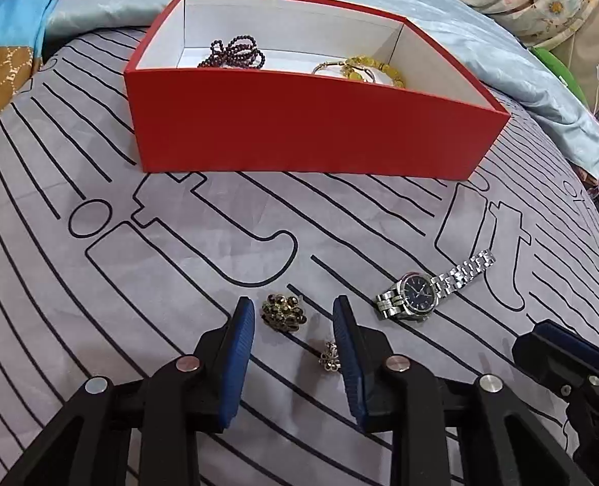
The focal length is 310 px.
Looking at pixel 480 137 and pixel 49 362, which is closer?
pixel 49 362

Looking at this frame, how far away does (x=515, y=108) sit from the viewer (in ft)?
1.15

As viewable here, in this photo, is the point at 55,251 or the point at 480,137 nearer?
the point at 55,251

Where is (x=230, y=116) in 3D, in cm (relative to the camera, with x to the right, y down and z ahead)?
(-3.3, -6.0, 13.9)

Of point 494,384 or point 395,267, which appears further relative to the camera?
point 395,267

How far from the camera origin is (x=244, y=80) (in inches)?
4.81

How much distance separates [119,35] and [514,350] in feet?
1.42

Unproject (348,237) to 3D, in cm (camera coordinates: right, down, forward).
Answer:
(2.6, -0.3, 16.3)

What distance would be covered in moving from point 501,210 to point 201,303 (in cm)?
21.8

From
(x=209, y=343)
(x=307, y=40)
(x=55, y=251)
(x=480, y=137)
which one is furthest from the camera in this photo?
(x=307, y=40)

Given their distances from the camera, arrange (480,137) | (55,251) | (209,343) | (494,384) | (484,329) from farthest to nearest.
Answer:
(480,137), (484,329), (55,251), (209,343), (494,384)

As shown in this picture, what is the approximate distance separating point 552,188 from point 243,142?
310mm

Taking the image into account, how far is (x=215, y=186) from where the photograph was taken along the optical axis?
16.4 cm

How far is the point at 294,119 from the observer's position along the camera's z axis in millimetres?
146

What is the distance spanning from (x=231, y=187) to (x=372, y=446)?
146 millimetres

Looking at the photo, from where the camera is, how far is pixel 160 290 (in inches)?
5.05

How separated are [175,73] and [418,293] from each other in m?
0.15

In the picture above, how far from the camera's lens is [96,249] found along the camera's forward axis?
12.9 cm

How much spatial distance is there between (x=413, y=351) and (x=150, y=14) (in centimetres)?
38.2

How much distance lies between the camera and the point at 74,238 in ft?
0.42

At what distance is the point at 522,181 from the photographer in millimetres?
236

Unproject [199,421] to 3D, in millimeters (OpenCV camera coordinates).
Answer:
(-24, 44, 66)

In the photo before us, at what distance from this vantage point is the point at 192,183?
0.16 meters
